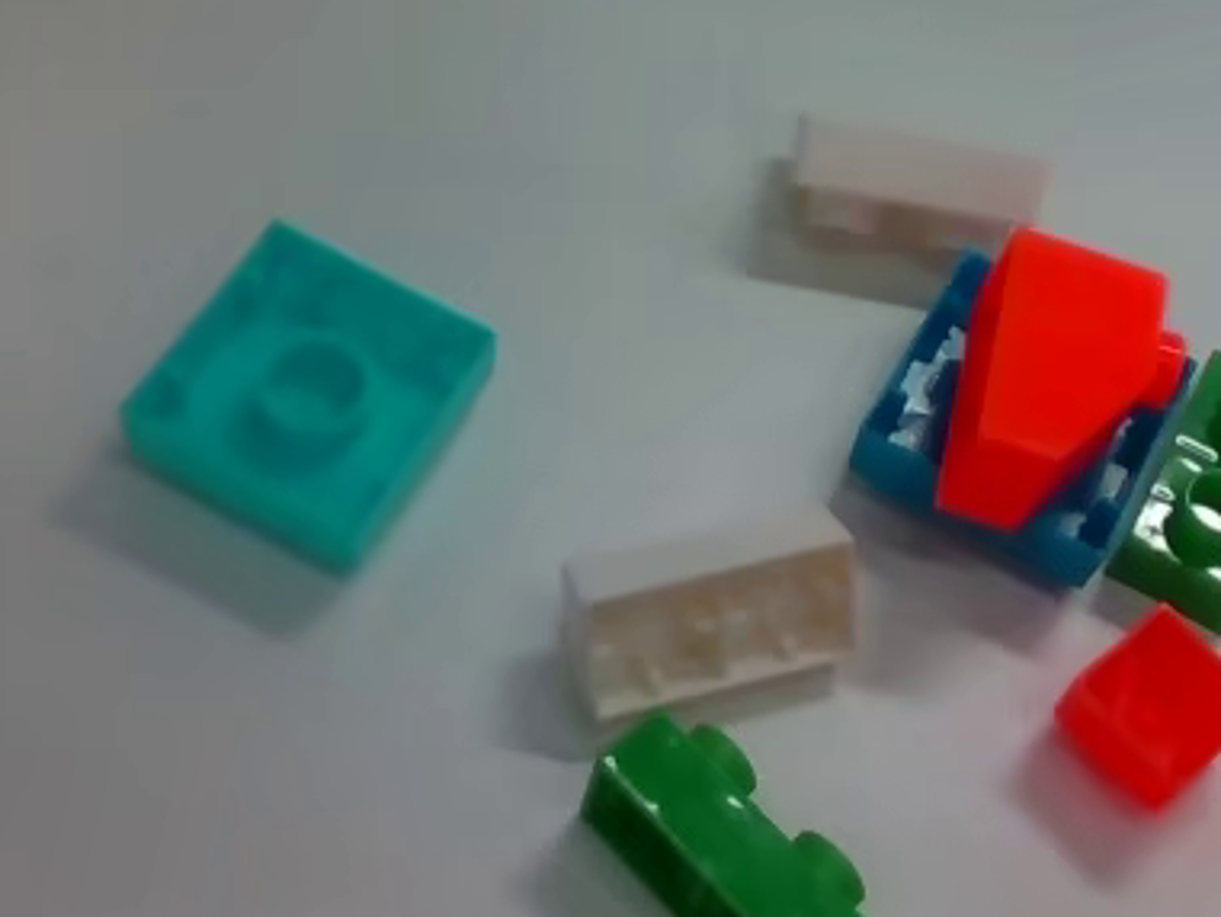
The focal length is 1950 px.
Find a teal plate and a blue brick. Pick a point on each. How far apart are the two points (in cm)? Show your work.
Teal plate: pixel (309, 392), depth ≈ 22.6 cm
Blue brick: pixel (1052, 540), depth ≈ 22.5 cm
Difference in the image plane ≈ 8.8 cm
Depth difference = 22.6 − 22.5 = 0.1 cm
Distance = √(difference in the image plane² + depth difference²) = √(8.8² + 0.1²) = 8.8 cm
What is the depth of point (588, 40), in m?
0.272
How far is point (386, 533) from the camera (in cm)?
22.7
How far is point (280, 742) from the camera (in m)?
0.214
